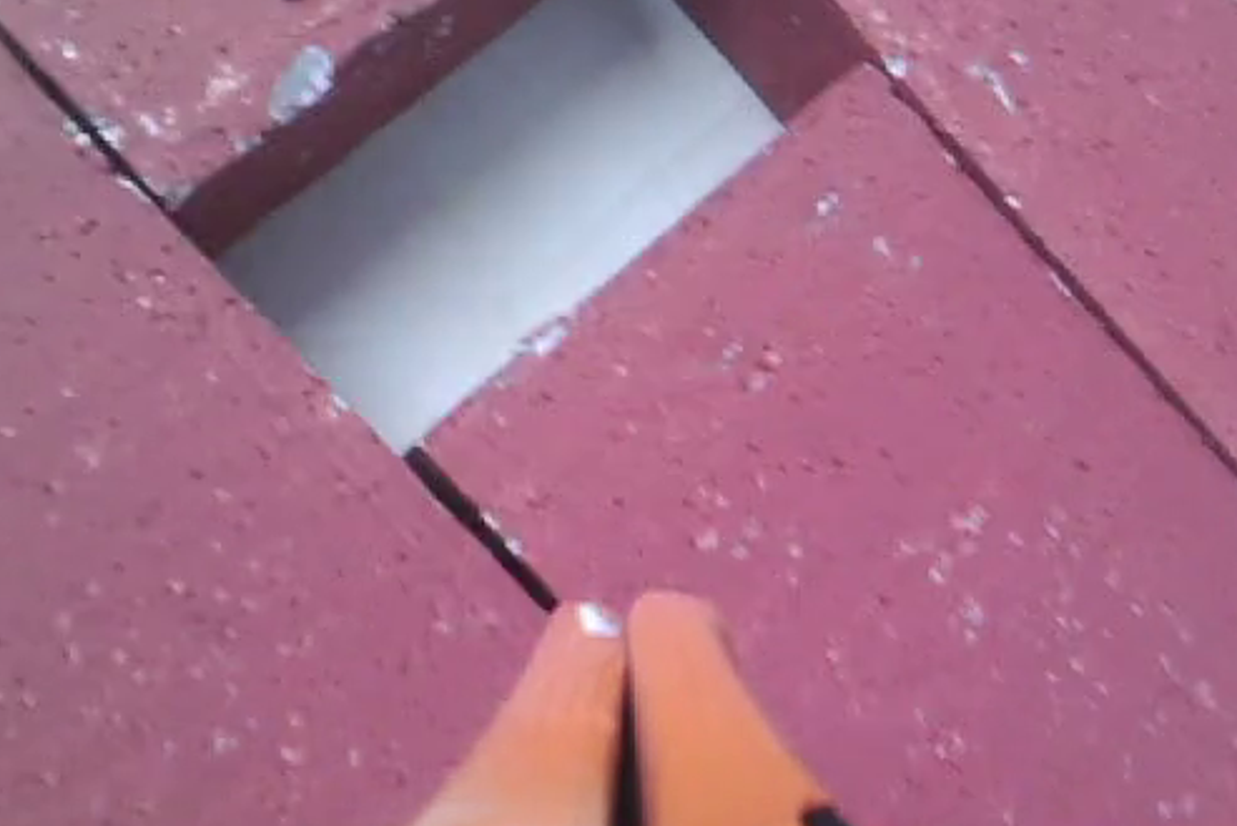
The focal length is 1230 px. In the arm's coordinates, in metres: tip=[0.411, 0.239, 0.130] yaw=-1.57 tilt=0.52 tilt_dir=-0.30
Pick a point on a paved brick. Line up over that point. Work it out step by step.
Paved brick: at (1029, 628)
Going straight down, the gripper lands at: (528, 621)
Gap right in the picture ≈ 0.095 m
Gap up in the picture ≈ 0.000 m
Picture right, in the arm's axes = (cos(yaw), sin(yaw)) = (cos(-1.57), sin(-1.57)) = (0.001, -1.000)
Picture up, in the arm's axes = (-sin(yaw), cos(yaw)) = (1.000, 0.001)
Move = gap right × picture right + gap up × picture up = 0.095 × (0.001, -1.000) + 0.000 × (1.000, 0.001) = (0.000, -0.095) m
Goal = tip + move = (0.411, 0.239) + (0.000, -0.095) = (0.411, 0.144) m
Distance to move = √(0.000² + (-0.095)²) = 0.095 m
Already lined up (within 0.02 m)? 0.095 ≥ 0.02, so no
